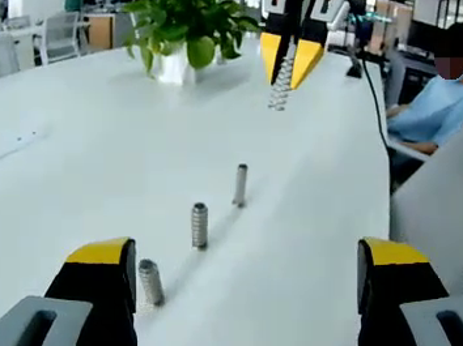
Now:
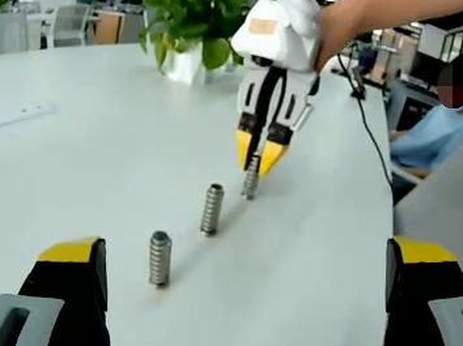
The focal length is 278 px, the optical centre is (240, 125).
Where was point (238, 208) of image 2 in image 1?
[229, 217]
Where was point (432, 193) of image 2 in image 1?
[429, 184]
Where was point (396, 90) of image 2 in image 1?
[395, 61]
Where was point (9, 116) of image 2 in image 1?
[6, 147]
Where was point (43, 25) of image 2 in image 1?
[35, 38]
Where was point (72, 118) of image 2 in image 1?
[65, 140]
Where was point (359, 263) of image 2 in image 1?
[353, 263]
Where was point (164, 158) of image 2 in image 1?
[155, 172]
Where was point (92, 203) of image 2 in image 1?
[89, 228]
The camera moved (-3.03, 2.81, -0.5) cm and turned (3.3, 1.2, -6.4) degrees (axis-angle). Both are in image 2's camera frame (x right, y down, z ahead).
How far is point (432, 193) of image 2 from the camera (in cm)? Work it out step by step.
Same point in image 1: (429, 184)
Lens distortion: too large to triangulate
Estimated depth ~ 31.0 cm
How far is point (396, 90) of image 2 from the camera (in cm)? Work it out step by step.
Same point in image 1: (395, 61)
Lens distortion: too large to triangulate
Estimated depth ~ 284.7 cm
